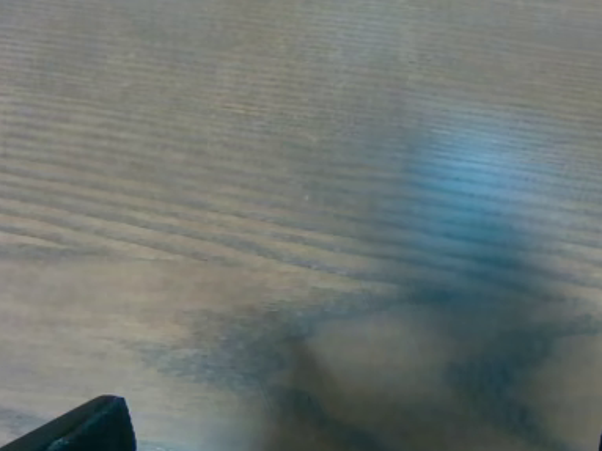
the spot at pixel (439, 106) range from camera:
0.239 m
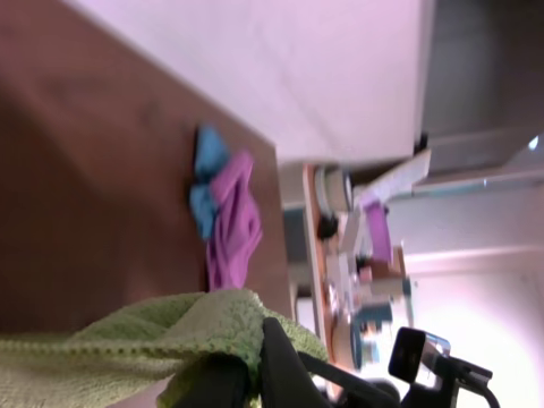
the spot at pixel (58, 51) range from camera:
0.351 m
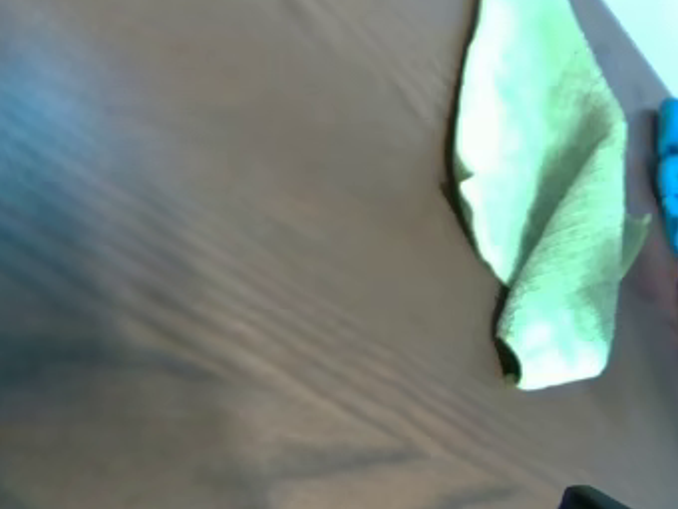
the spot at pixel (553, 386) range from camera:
0.409 m
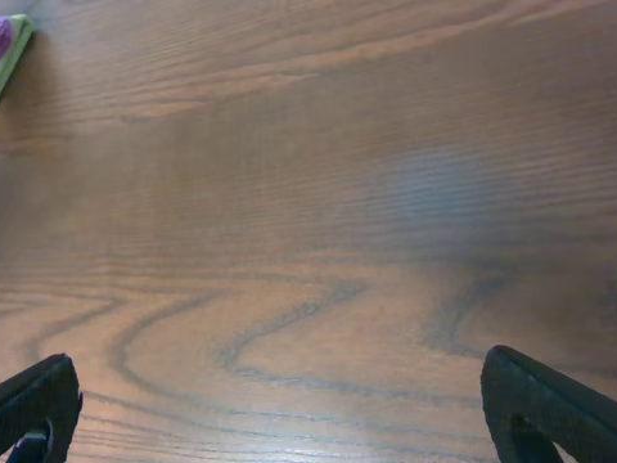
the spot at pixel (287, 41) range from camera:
0.368 m
